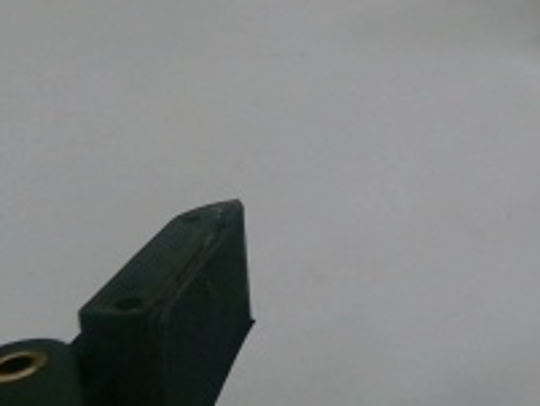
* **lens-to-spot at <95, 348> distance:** 0.072 m.
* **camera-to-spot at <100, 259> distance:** 0.228 m.
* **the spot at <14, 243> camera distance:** 0.239 m.
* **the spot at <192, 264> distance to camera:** 0.081 m.
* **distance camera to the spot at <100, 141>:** 0.281 m.
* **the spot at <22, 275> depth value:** 0.227 m.
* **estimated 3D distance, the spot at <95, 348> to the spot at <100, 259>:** 0.161 m.
